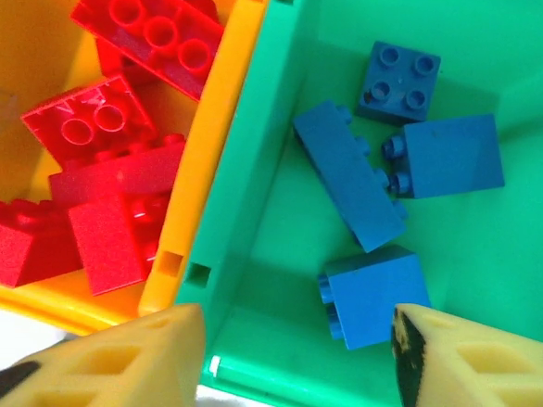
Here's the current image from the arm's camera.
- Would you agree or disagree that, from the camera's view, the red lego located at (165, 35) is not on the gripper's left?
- disagree
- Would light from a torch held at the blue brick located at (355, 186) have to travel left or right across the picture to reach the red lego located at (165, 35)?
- left
